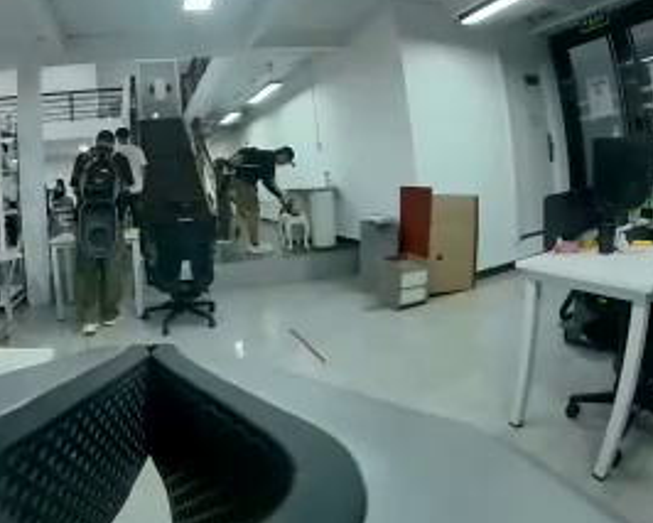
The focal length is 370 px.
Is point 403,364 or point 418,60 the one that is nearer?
point 403,364

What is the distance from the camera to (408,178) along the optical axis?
374.4 centimetres

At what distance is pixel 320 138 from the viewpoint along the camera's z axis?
16.221 feet

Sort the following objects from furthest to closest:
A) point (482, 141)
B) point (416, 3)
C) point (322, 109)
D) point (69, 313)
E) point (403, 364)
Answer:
point (322, 109), point (482, 141), point (416, 3), point (69, 313), point (403, 364)

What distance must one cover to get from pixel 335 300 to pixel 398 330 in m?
0.827

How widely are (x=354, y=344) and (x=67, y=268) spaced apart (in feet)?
8.297

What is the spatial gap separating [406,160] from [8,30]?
4132mm

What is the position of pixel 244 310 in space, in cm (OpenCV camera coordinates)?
(-70.7, 45.5, 340.4)

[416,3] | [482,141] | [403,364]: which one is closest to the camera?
[403,364]

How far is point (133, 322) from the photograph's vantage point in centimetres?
292.6

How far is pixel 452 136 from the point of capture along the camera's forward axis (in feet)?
12.409

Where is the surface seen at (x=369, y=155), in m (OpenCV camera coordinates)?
(0.504, -1.115, 4.173)

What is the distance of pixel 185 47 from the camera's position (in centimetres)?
324.0

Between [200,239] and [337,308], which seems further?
[337,308]

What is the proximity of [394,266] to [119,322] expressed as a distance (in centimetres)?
238.6

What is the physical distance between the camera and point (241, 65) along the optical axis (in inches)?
165.08

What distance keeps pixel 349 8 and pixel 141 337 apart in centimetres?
366.2

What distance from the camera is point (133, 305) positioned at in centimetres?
326.9

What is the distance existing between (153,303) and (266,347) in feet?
4.269

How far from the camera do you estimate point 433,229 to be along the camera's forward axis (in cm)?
358.4

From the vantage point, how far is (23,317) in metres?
2.684

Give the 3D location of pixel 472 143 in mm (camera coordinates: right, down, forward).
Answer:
(1537, -1107, 3913)
